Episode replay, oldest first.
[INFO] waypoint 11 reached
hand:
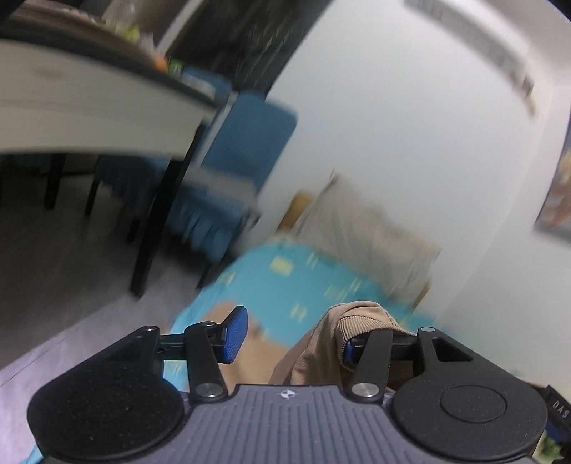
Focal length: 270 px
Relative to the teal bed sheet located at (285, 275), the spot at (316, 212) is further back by 17.1 inches.
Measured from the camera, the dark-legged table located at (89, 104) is 11.7 inches away.
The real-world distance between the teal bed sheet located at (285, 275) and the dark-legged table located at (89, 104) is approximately 26.7 inches.
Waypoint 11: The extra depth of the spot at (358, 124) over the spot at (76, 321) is 26.0 inches.
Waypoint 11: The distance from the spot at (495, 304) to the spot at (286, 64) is 69.5 inches.
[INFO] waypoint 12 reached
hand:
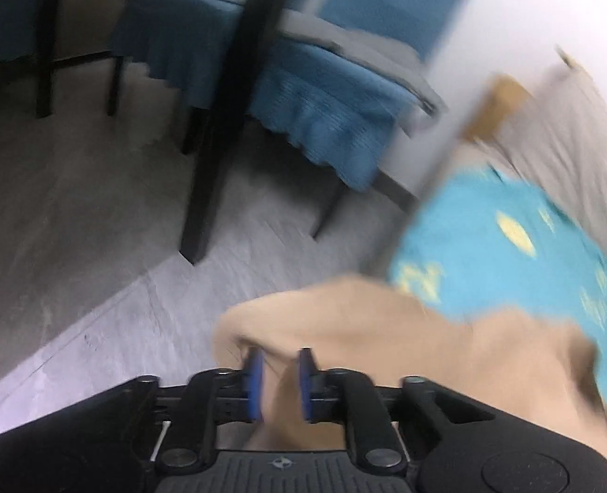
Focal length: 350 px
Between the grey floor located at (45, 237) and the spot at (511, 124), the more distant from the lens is the spot at (511, 124).
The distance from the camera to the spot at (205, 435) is 2.5 inches.
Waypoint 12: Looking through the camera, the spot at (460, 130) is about 39.2 inches away.
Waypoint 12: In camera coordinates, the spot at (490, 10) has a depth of 30.1 inches.
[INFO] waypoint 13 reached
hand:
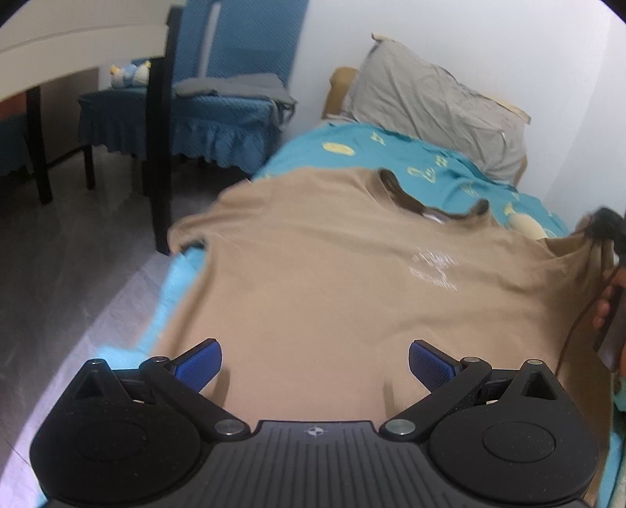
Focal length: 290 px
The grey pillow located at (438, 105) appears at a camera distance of 31.7 inches.
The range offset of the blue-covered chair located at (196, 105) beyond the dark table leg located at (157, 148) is 5.5 inches.
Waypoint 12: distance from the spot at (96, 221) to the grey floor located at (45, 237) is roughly 4.8 inches
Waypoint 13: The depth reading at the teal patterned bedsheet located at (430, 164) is 27.7 inches.
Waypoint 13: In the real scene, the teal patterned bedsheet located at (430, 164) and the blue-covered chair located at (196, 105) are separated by 28.4 inches, point to point.
